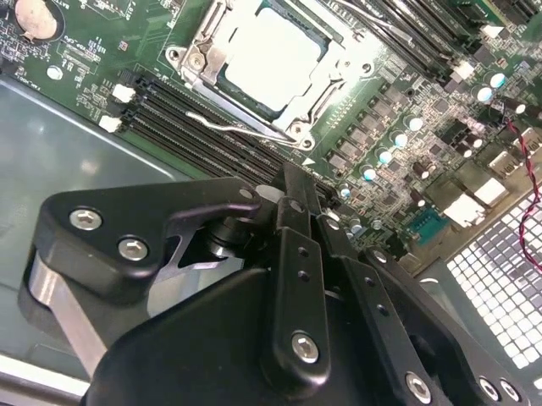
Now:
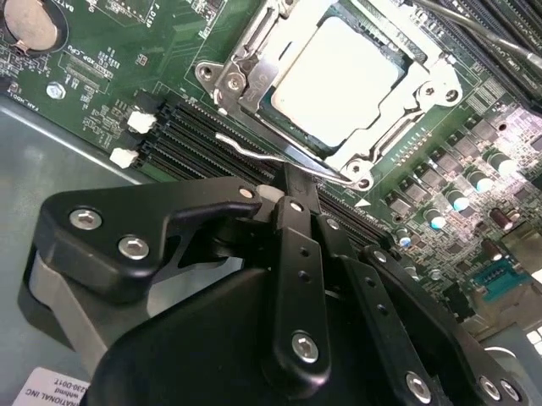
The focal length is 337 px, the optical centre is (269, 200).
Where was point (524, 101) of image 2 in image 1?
[421, 71]
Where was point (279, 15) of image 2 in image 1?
[226, 8]
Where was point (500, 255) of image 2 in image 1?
[423, 202]
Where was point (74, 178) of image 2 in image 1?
[69, 145]
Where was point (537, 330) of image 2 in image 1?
[453, 259]
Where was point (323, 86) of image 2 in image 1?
[265, 62]
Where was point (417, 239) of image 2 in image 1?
[356, 192]
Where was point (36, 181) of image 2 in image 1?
[38, 149]
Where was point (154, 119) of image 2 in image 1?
[134, 92]
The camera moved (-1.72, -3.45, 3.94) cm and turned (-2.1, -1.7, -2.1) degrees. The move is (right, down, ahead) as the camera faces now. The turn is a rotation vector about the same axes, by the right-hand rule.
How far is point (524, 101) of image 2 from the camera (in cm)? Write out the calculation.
Match in image 1: (421, 71)
Lens distortion: small
Corrected for the turn = (421, 71) rotated by (2.1, 1.7, 2.1) degrees = (441, 61)
Shift in x = 441 - 524 = -83 px
Pixels from centre = 441 - 269 = 172 px
Depth = (focal length * move right - pixels from centre * move ahead) / shift = (337 * (-1.72) - 172 * 3.94) / (-83) = (-579.64 - 677.68) / (-83) = -1257.32 / (-83) = 15.1 cm
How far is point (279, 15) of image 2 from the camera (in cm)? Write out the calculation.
Match in image 1: (226, 8)
Lens distortion: small
Corrected for the turn = (226, 8) rotated by (2.1, 1.7, 2.1) degrees = (243, -9)
Shift in x = 243 - 279 = -36 px
Pixels from centre = 243 - 269 = -26 px
Depth = (focal length * move right - pixels from centre * move ahead) / shift = (337 * (-1.72) - (-26) * 3.94) / (-36) = (-579.64 - (-102.44)) / (-36) = -477.2 / (-36) = 13.3 cm
